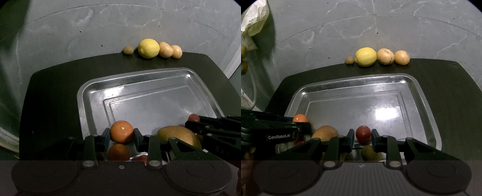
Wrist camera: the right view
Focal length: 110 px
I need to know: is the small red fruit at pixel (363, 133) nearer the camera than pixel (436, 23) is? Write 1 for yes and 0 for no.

1

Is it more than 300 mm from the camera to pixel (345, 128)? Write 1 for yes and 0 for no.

0

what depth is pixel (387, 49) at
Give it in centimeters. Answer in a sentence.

Pixel (387, 49) sits 28.0 cm from the camera.

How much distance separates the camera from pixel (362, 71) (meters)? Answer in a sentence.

From the lens, pixel (362, 71) is about 0.299 m away.

